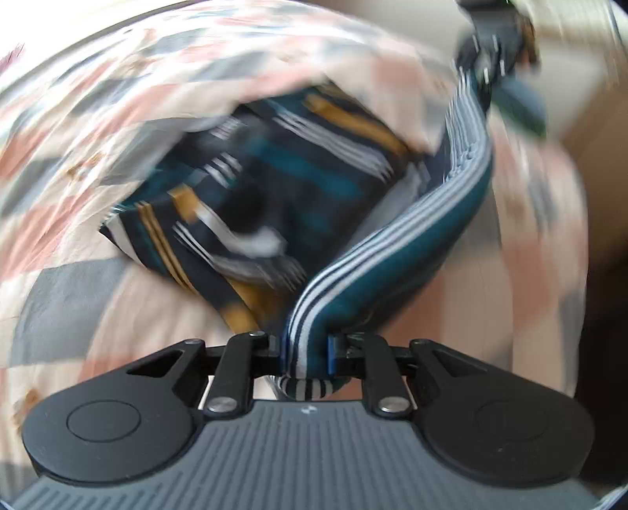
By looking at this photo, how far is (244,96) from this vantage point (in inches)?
17.34

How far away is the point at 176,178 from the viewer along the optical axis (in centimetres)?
32.3

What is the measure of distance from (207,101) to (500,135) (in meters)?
0.611

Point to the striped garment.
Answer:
(412,232)

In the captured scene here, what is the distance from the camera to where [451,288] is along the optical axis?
28.8 cm

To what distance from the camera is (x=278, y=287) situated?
0.266 metres

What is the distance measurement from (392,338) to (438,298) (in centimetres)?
6.9

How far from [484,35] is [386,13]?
155.1 centimetres

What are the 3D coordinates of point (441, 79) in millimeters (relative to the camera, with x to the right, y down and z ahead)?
(312, -408, 559)

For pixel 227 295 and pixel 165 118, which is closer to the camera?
pixel 227 295

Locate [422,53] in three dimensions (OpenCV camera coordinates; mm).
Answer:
(317, -559, 642)

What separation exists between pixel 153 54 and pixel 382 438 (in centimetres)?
79.9

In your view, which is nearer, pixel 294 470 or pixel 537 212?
pixel 294 470

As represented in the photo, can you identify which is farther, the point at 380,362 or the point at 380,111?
the point at 380,111

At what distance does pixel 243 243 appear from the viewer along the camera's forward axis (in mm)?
282

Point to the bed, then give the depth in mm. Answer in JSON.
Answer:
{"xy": [79, 298], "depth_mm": 234}

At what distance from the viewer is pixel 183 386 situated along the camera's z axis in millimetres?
68

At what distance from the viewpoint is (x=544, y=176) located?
470 mm

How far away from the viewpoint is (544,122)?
558 mm
